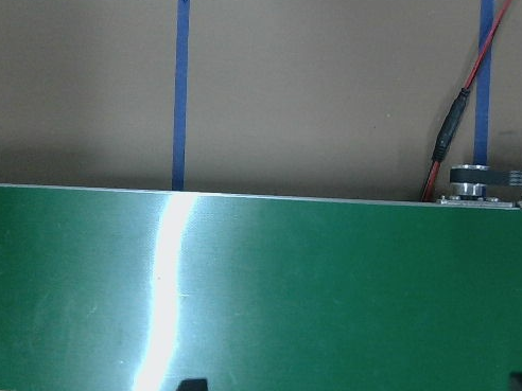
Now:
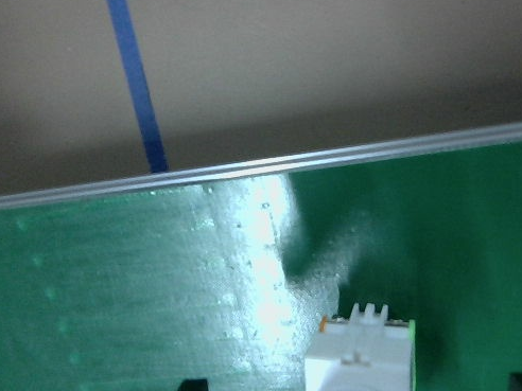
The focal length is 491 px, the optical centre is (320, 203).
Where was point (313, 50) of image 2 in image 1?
[282, 150]
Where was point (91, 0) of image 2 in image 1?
[163, 96]
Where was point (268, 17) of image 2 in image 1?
[262, 128]
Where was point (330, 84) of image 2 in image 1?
[287, 170]
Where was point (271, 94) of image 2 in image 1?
[253, 168]
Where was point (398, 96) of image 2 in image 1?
[322, 184]
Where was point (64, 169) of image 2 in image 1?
[111, 186]
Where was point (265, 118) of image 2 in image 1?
[247, 180]
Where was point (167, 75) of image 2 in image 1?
[196, 145]
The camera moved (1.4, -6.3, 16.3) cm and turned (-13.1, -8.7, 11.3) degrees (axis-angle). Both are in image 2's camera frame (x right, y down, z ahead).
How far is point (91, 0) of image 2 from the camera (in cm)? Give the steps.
Same point in image 1: (163, 96)
Lens distortion: small
Corrected for the turn = (163, 96) rotated by (13.1, 8.7, -11.3) degrees = (204, 6)
Disparity in x = 204 - 91 = 113 px
Pixels from centre = 204 - 320 = -116 px
Depth = (focal length * move right - pixels from centre * move ahead) / disparity = (491 * 1.4 - (-116) * 16.3) / 113 = (687.4 - (-1890.8)) / 113 = 2578.2 / 113 = 22.8 cm
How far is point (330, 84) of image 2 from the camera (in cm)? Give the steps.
Same point in image 1: (287, 170)
Lens distortion: small
Corrected for the turn = (287, 170) rotated by (13.1, 8.7, -11.3) degrees = (344, 54)
Disparity in y = 54 - 84 = -30 px
Pixels from centre = 54 - 203 = -149 px
Depth = (focal length * move down - pixels from centre * move ahead) / disparity = (491 * (-6.3) - (-149) * 16.3) / (-30) = (-3093.3 - (-2428.7)) / (-30) = -664.6 / (-30) = 22.2 cm
